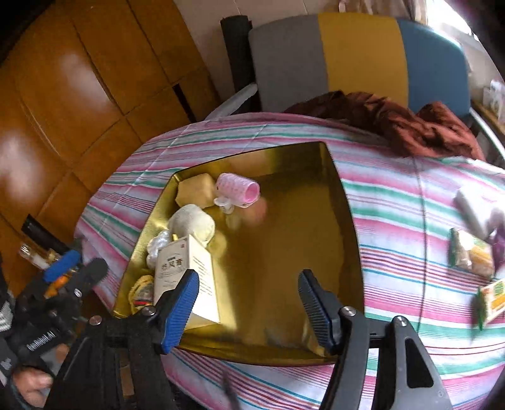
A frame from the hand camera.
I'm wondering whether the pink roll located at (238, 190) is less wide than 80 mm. Yes.
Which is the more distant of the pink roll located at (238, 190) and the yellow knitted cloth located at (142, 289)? pink roll
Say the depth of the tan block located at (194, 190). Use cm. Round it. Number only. 30
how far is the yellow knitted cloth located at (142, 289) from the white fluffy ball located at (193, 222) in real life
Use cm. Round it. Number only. 11
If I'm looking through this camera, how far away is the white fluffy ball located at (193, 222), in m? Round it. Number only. 0.25
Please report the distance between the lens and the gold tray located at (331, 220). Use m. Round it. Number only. 0.23
